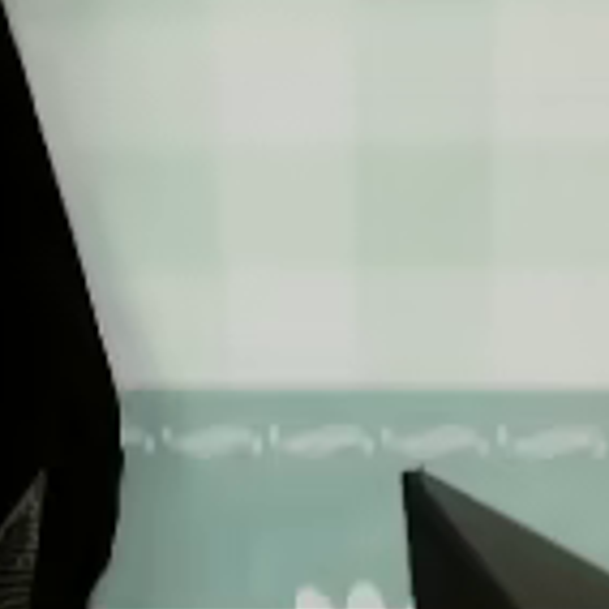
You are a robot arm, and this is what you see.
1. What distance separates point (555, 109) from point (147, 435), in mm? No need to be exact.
166 mm
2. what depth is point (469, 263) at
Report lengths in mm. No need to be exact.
314 mm
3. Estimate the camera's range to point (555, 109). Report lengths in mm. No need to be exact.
301 mm
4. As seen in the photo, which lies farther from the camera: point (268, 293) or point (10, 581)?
Point (268, 293)
